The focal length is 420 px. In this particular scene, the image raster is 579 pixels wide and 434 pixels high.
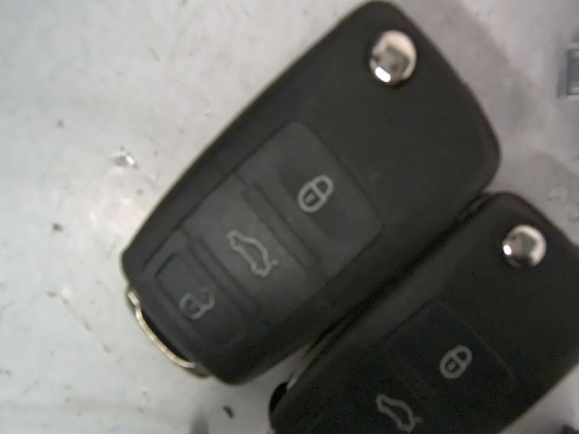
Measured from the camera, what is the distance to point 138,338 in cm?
9.6

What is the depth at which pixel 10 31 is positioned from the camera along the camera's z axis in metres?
0.085

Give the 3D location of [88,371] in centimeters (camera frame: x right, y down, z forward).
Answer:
(-4.1, 3.1, 10.0)

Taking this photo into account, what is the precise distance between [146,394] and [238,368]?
33 mm

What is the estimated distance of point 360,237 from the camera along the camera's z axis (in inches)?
2.53

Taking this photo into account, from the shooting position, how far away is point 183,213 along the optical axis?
70 millimetres

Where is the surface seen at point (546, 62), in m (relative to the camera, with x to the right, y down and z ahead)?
(0.045, -0.026, 0.067)

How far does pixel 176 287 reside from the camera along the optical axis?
0.241 ft

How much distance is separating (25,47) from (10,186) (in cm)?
2.4

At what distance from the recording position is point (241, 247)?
0.069m

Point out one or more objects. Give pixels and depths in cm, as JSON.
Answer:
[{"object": "black three-button flip-key fob", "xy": [437, 358], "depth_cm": 6.7}, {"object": "twin fob", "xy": [308, 195], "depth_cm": 6.4}]

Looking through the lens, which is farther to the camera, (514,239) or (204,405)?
(204,405)

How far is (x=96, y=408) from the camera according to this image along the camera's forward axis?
0.335 feet

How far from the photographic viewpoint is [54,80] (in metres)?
0.086

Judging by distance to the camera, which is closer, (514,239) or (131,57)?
(514,239)

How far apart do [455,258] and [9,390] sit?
0.323 ft
